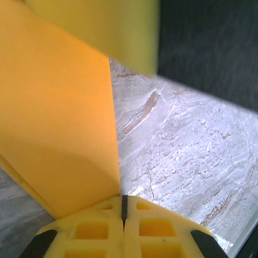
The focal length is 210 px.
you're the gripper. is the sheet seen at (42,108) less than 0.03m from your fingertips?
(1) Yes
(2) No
(2)
